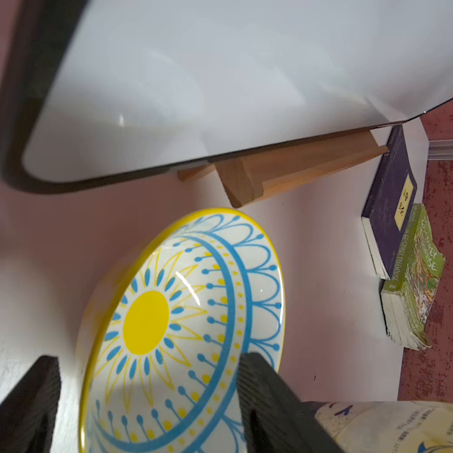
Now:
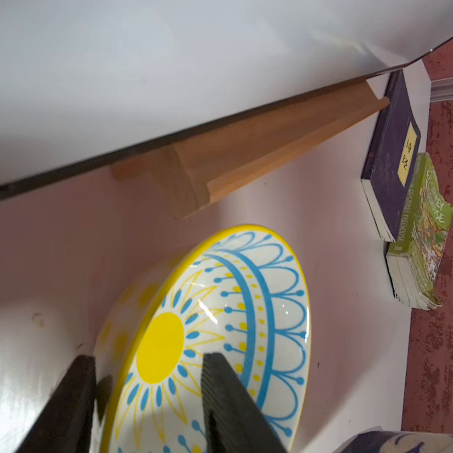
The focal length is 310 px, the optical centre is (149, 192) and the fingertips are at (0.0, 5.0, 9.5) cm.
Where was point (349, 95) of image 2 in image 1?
[355, 141]
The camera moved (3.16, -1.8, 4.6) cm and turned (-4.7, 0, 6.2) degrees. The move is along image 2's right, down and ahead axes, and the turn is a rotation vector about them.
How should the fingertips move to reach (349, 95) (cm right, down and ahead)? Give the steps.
Match in image 1: (355, 141)
Lens distortion: small
Corrected for the turn = (355, 141) rotated by (4.7, 0, -6.2) degrees = (351, 92)
Disparity in y = 92 − 95 = -3 px, too small to triangulate
Estimated depth ≈ 18.2 cm
Right of the camera ≈ 11.8 cm
Down from the camera ≈ -5.4 cm
Offset = (right, down, depth) − fingertips = (11.8, -5.4, 18.2) − (0.0, 5.0, 9.5) = (11.8, -10.4, 8.7) cm
Between the fingers? no
